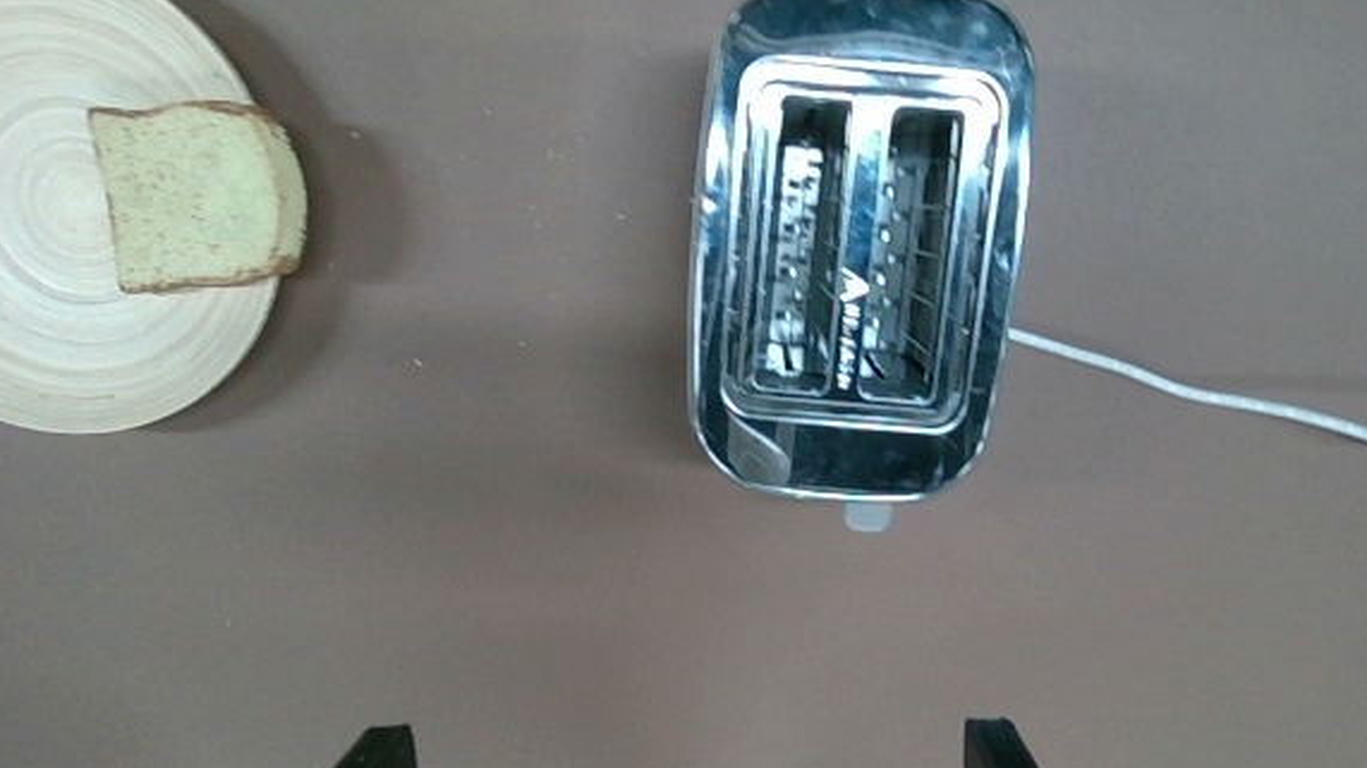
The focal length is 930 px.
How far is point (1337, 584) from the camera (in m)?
0.658
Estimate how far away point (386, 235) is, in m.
0.621
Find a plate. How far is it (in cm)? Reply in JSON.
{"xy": [84, 355], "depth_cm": 61.8}
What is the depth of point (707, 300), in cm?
44.8
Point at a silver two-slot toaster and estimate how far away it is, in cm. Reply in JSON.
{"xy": [872, 99], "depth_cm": 42.5}
